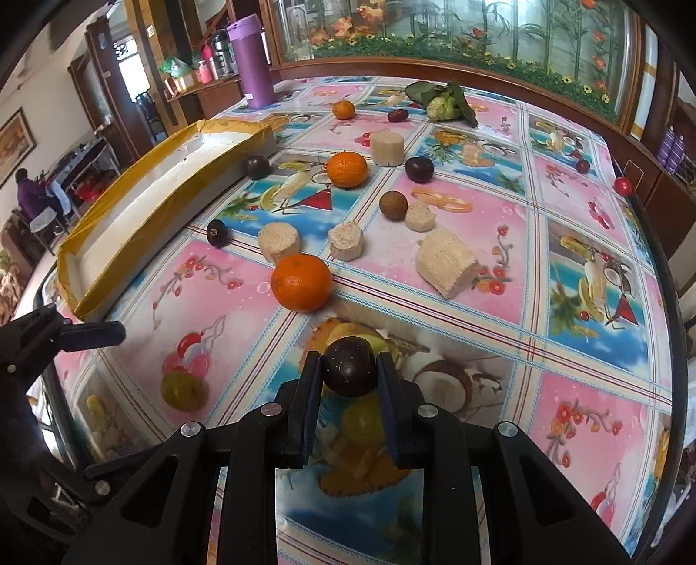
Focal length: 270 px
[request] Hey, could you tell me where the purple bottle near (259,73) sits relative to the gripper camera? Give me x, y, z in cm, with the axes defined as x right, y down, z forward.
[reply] (-17.2, -43.2, 38.2)
